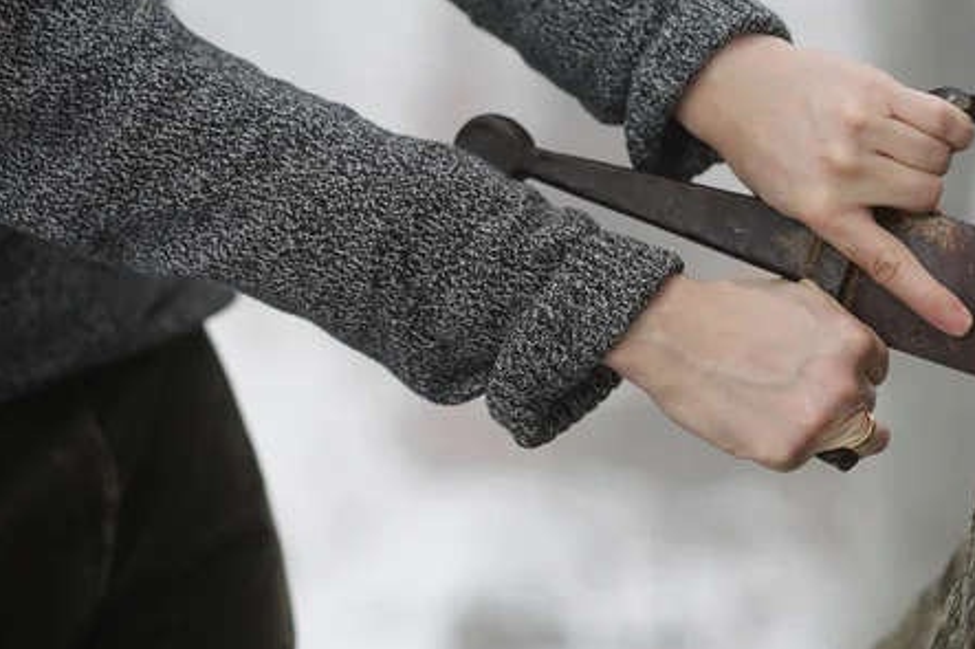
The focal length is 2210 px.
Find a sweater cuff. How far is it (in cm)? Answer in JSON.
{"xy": [573, 337], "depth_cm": 89.1}
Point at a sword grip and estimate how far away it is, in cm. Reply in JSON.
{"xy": [678, 205], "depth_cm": 98.9}
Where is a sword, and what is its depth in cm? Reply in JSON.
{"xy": [802, 247], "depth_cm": 96.1}
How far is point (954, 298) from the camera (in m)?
0.924
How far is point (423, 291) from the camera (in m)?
0.898
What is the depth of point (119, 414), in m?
1.158
